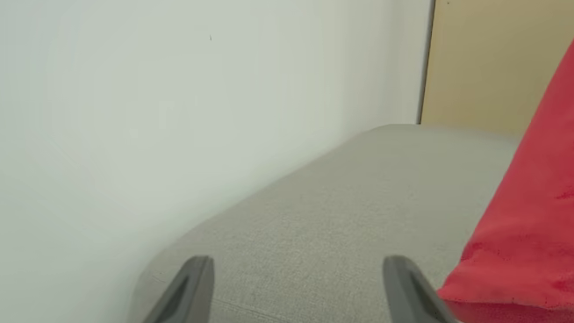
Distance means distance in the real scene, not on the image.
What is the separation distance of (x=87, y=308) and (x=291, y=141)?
20.75 inches

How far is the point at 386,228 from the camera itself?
1.810ft

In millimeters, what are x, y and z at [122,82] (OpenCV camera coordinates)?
(-204, -98, 558)

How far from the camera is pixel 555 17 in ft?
4.963

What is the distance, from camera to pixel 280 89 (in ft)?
2.829

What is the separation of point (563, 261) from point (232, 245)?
40.0 cm

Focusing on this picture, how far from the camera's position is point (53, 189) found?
0.504 meters

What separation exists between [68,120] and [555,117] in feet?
1.575

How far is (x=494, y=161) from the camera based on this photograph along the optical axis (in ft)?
2.716

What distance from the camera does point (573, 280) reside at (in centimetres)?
20.3

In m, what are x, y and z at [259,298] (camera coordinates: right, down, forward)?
(-0.030, 0.150, 0.459)

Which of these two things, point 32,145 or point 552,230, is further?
point 32,145

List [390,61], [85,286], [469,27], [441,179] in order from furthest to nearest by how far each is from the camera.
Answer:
[469,27], [390,61], [441,179], [85,286]

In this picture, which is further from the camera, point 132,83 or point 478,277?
point 132,83

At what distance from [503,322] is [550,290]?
0.037m

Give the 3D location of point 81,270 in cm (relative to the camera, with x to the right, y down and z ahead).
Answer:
(-26.4, 14.0, 54.9)

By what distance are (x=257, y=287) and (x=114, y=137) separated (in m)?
0.269

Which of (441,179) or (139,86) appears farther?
(441,179)

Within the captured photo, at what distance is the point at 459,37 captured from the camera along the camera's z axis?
65.11 inches

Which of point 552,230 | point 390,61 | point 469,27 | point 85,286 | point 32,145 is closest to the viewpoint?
point 552,230

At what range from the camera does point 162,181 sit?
645 millimetres

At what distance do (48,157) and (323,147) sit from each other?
0.692 meters

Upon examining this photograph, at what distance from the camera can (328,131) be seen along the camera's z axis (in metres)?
1.096
